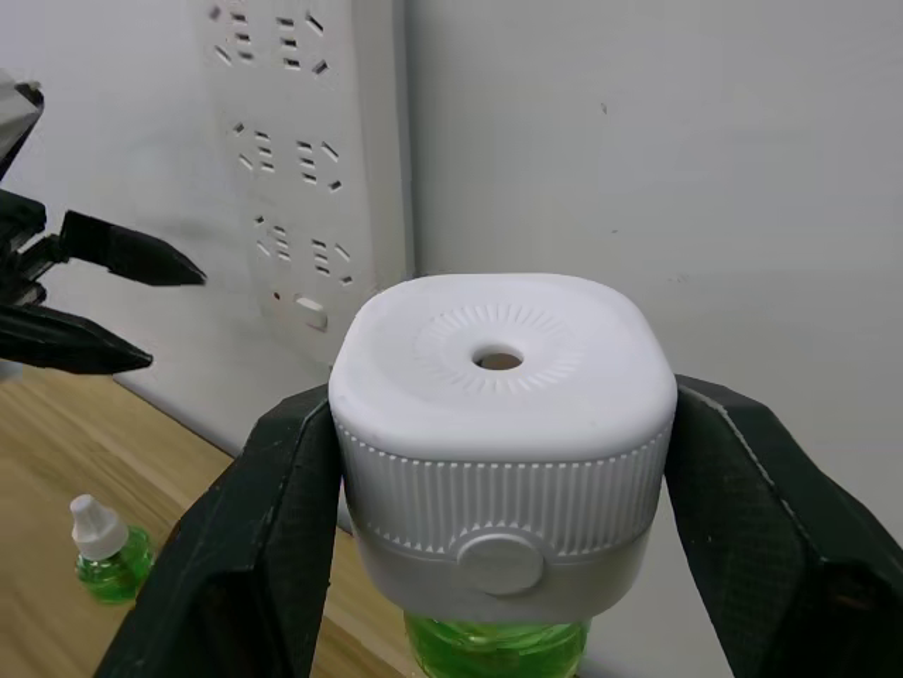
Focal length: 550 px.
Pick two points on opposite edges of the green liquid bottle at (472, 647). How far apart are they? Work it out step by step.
Real size ≈ 3.3 cm
Edge pixels: (412, 644), (582, 653)
Size in the image = √((582 - 412)² + (653 - 644)²) = 170 px
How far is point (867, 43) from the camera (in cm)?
13.2
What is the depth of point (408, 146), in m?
0.202
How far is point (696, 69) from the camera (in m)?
0.154
